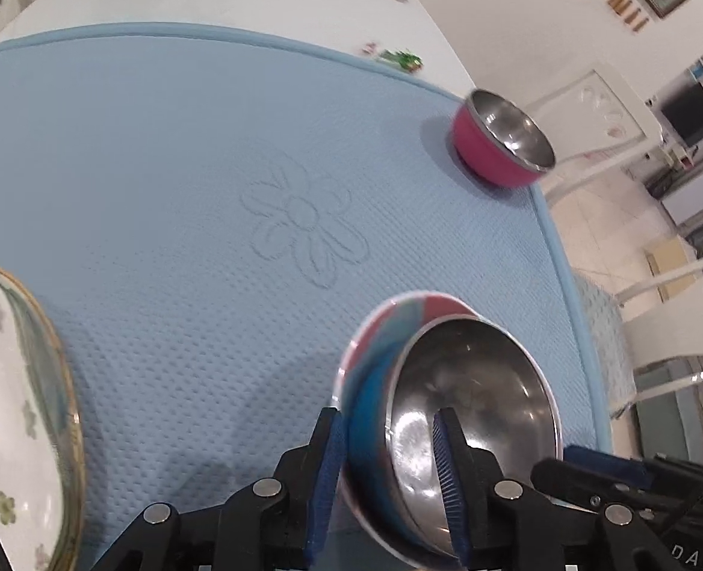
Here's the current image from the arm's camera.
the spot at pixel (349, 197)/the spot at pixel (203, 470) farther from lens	spot at pixel (349, 197)
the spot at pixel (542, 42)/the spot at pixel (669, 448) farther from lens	spot at pixel (669, 448)
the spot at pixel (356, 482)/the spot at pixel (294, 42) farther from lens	spot at pixel (294, 42)
